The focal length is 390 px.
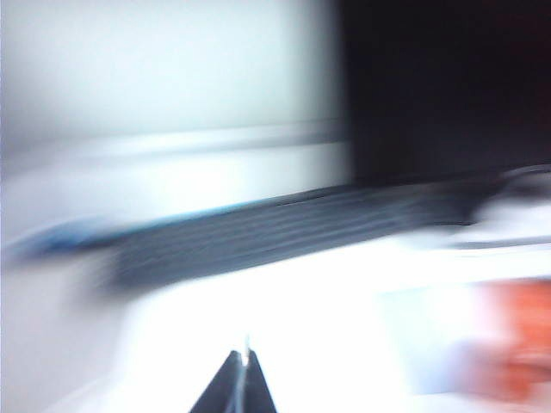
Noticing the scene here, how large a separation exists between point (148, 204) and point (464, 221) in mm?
498

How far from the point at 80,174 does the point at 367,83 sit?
0.472 meters

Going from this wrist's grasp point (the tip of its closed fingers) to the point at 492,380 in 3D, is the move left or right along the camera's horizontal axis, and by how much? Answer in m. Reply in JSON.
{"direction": "right", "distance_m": 0.192}

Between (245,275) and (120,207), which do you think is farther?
(120,207)

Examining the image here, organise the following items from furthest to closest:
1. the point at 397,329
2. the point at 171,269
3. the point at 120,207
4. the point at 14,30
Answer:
the point at 120,207, the point at 14,30, the point at 171,269, the point at 397,329

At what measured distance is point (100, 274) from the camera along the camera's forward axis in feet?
1.670

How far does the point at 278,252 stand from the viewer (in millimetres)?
492

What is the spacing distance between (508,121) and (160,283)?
0.453 m

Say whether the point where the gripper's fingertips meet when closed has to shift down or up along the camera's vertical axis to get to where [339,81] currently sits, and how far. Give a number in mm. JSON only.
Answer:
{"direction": "up", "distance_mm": 175}

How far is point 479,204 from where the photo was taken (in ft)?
1.770

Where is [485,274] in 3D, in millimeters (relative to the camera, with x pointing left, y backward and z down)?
(-239, -463, 78)

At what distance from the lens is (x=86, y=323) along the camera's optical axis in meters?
0.452

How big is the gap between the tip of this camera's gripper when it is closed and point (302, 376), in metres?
0.290

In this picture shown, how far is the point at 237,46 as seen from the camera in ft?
1.919

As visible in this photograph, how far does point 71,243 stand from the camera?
59.9cm

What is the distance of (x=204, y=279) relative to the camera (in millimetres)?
484

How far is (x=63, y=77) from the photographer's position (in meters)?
0.566

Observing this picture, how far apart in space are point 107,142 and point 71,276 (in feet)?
0.709

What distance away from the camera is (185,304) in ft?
1.471

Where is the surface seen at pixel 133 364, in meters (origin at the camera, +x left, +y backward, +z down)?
(0.145, -0.384, 0.153)

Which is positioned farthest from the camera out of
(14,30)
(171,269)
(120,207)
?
(120,207)

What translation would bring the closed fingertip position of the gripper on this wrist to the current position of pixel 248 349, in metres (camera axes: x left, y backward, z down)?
(0.025, -0.293, 0.103)

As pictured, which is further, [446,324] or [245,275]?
[245,275]

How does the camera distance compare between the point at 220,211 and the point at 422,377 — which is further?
the point at 220,211

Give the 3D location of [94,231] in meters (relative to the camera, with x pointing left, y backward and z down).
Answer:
(0.299, -0.622, 0.039)

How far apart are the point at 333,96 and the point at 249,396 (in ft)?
1.288

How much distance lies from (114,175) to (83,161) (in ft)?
0.159
